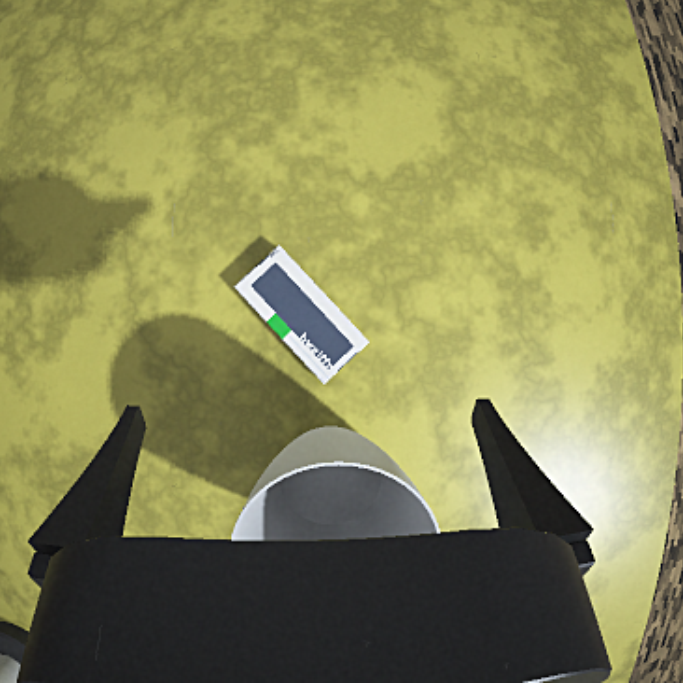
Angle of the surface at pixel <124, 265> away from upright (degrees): 90
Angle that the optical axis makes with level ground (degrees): 87
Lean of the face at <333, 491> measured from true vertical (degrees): 90
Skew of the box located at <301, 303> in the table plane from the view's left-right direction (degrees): 47
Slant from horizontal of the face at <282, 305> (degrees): 0
